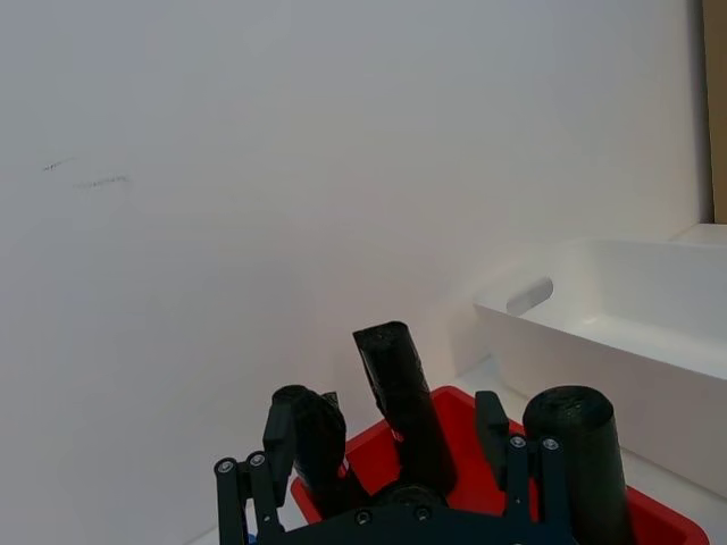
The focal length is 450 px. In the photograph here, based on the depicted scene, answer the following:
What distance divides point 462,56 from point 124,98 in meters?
0.364

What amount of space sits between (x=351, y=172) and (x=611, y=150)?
0.422 m

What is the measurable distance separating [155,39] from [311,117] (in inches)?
5.96

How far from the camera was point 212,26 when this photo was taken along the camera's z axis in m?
0.400

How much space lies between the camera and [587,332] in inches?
22.80

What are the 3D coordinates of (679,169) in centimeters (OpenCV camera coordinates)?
(52.3, -16.0, 73.7)

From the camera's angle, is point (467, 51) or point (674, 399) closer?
point (674, 399)

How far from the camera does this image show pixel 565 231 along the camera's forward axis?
2.056 ft

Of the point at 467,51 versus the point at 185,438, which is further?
the point at 467,51

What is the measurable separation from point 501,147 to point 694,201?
45.1 centimetres

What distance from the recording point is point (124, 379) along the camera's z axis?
0.393m

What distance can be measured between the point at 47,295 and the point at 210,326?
13.3 centimetres

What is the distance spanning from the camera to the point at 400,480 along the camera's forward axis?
15.68 inches

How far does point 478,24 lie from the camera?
524 millimetres

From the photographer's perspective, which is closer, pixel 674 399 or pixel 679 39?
pixel 674 399

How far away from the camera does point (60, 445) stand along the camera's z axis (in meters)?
0.375

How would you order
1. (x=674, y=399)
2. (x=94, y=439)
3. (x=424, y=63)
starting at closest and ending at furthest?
(x=674, y=399), (x=94, y=439), (x=424, y=63)

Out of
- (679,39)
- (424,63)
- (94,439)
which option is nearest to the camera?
(94,439)

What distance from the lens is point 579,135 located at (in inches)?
24.38

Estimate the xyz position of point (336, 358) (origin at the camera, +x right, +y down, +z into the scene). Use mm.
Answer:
(-31, 100, 486)

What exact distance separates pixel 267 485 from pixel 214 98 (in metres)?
0.364

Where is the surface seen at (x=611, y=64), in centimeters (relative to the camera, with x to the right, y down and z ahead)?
(35.1, -28.7, 63.1)

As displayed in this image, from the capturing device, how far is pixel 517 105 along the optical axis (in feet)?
1.853
